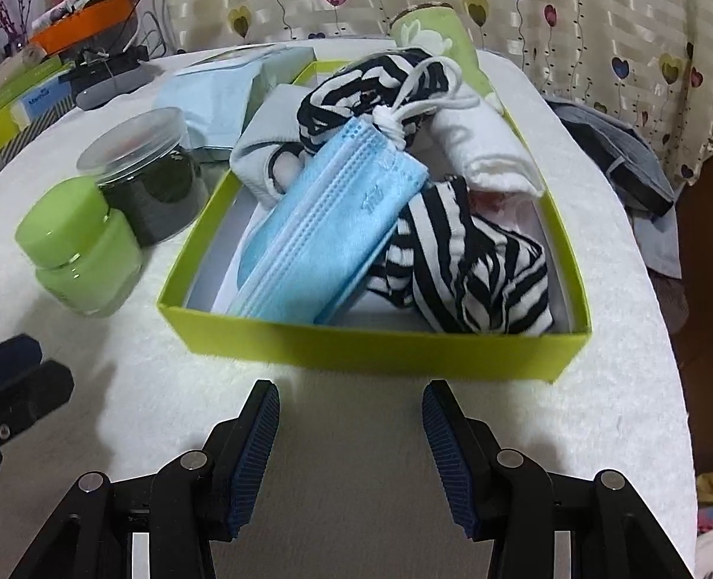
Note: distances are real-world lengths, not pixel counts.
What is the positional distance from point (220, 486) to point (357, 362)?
6.7 cm

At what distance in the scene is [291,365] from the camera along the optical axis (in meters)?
0.133

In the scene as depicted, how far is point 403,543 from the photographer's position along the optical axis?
0.093 metres

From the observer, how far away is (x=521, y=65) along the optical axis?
579 millimetres

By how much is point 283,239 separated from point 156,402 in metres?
0.084

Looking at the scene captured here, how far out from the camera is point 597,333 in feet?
0.449

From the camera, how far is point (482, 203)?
0.468 feet

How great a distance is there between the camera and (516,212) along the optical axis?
0.477 ft

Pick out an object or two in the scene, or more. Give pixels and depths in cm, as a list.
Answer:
- white rolled cloth (486, 146): 12.2 cm
- green rabbit-print roll (430, 31): 20.7 cm
- blue face mask (332, 234): 12.2 cm
- lime-green box (380, 343): 11.1 cm
- frosted-lid dark jar (150, 175): 15.8 cm
- green jar (82, 252): 12.9 cm

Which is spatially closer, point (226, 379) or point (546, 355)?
point (546, 355)

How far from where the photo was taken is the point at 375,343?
111 mm

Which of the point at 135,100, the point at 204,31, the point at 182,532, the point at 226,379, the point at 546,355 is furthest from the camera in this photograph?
the point at 204,31

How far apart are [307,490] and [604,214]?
226 millimetres

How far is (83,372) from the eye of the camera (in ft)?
0.439

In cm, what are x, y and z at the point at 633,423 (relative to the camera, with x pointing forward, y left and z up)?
(10.9, -11.5, -5.4)

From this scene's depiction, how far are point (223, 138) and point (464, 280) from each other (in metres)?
0.169

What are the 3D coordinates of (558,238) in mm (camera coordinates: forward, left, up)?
(132, -83, 21)
